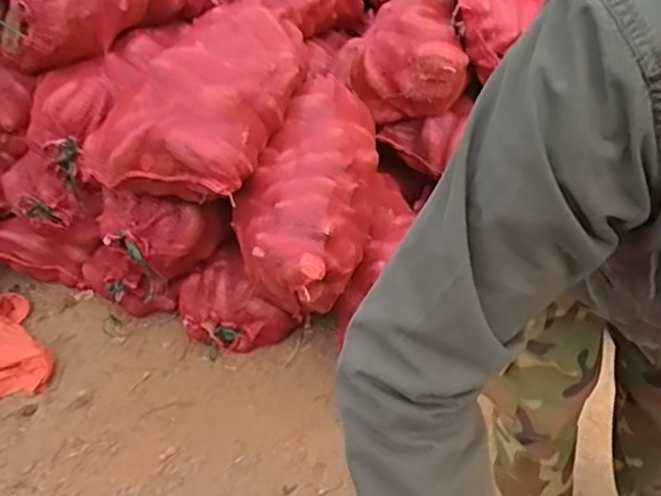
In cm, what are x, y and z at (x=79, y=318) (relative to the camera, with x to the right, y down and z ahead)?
(-67.6, 19.1, 176.1)

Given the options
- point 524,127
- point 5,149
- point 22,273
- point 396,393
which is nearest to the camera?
point 524,127

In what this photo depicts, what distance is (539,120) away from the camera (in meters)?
0.369

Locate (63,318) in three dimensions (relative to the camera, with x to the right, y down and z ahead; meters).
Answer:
(-0.719, 0.191, 1.763)

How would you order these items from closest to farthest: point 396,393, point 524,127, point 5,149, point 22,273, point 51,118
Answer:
point 524,127, point 396,393, point 51,118, point 5,149, point 22,273

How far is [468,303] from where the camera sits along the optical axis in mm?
412

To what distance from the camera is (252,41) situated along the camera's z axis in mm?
1507

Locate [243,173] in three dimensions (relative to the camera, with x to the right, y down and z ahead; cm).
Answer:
(-18.2, -15.6, 136.4)

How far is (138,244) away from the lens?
4.783ft

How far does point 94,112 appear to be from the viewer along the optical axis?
4.705 ft

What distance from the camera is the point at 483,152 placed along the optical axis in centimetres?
40.5

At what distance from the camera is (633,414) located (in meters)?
1.050

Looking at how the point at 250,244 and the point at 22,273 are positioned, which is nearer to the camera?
the point at 250,244

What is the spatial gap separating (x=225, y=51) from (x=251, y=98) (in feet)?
0.430

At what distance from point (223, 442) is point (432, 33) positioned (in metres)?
1.117

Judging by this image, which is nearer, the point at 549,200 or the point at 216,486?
the point at 549,200

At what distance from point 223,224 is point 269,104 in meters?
0.303

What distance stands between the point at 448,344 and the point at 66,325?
1.548 m

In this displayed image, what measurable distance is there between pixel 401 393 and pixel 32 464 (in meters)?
1.367

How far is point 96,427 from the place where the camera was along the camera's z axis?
1.567m

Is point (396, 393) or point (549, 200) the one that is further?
point (396, 393)

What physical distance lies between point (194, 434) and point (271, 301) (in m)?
0.356

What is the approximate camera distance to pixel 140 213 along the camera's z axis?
1477 millimetres
